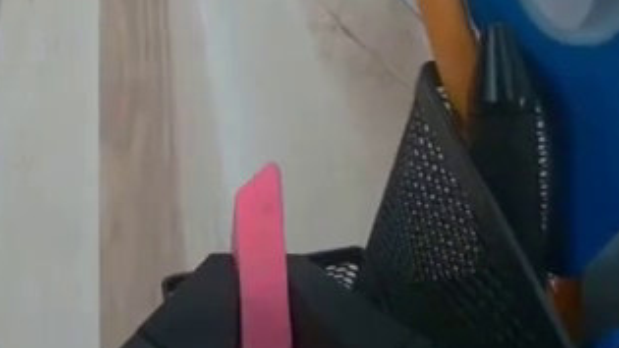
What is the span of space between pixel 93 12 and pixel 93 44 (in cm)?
2.0

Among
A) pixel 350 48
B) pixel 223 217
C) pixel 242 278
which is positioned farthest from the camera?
pixel 350 48

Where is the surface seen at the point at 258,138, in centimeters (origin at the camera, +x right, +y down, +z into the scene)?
(-1.9, -1.3, 23.1)

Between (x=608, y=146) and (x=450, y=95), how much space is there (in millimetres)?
24

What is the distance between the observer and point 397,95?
25.0cm

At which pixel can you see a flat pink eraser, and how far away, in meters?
(260, 325), 0.092 meters

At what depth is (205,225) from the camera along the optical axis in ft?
0.679

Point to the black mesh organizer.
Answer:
(472,252)

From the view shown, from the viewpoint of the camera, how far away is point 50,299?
185 mm

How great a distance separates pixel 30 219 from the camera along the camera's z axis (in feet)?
0.655

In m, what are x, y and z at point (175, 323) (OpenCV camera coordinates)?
(-0.016, 0.018, 0.076)

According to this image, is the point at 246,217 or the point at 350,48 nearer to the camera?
the point at 246,217

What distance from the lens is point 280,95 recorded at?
9.62 inches

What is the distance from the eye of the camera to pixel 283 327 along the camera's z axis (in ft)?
0.303

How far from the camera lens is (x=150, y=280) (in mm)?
194

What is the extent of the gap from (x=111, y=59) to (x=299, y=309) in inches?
7.37

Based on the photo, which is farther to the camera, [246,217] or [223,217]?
[223,217]

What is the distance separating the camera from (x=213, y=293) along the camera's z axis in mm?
86

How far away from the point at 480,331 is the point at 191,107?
15.5cm
